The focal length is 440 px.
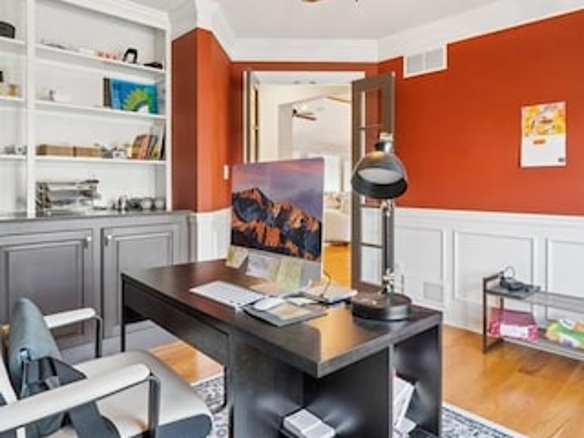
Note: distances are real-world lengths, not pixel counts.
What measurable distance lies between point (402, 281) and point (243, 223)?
2602 mm

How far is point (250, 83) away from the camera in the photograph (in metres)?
3.73

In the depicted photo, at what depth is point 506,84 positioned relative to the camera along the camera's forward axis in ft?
10.2

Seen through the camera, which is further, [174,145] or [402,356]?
[174,145]

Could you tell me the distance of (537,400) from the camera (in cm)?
236

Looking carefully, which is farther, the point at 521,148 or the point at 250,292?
the point at 521,148

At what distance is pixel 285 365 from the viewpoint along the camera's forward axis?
54.0 inches

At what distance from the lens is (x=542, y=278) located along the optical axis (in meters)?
3.00

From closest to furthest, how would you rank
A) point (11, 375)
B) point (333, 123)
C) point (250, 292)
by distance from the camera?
point (11, 375) → point (250, 292) → point (333, 123)

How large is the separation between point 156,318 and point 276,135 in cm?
492

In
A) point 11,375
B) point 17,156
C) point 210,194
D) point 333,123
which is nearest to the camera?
point 11,375

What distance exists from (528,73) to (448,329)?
2020 mm

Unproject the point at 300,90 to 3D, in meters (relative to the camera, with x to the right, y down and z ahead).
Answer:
(0.13, -1.72, 5.71)

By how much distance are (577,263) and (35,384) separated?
119 inches

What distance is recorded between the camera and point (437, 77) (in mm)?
3538

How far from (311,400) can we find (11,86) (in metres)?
2.83

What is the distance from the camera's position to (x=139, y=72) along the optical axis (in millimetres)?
3454

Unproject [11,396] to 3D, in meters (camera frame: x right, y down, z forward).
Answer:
(-0.62, 0.39, 1.07)

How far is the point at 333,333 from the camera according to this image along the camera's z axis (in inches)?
46.7

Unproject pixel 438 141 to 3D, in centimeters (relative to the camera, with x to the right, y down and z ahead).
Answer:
(124, -66, 358)

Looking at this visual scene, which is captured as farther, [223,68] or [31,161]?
[223,68]

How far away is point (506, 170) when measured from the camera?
317cm

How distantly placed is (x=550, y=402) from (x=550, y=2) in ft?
8.23
